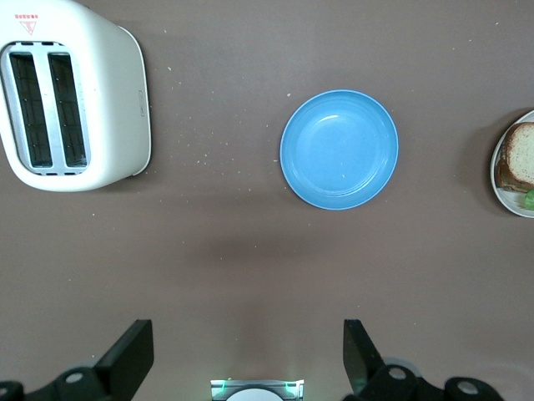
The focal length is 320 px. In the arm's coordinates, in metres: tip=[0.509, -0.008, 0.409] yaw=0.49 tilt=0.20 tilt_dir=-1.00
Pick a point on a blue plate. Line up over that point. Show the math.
Blue plate: pixel (340, 141)
Going straight down, the gripper lands at: (259, 172)
Gap right in the picture ≈ 0.138 m
Gap up in the picture ≈ 0.050 m
Picture right, in the arm's axes = (cos(yaw), sin(yaw)) = (cos(0.49), sin(0.49)) = (0.882, 0.471)
Picture up, in the arm's axes = (-sin(yaw), cos(yaw)) = (-0.471, 0.882)
Move = gap right · picture right + gap up · picture up = 0.138 · (0.882, 0.471) + 0.050 · (-0.471, 0.882) = (0.098, 0.109) m
New position = tip + move = (0.509, -0.008) + (0.098, 0.109) = (0.607, 0.101) m
Distance to move = √(0.098² + 0.109²) = 0.147 m
Lined up before moving (within 0.02 m)? 0.147 ≥ 0.02, so no
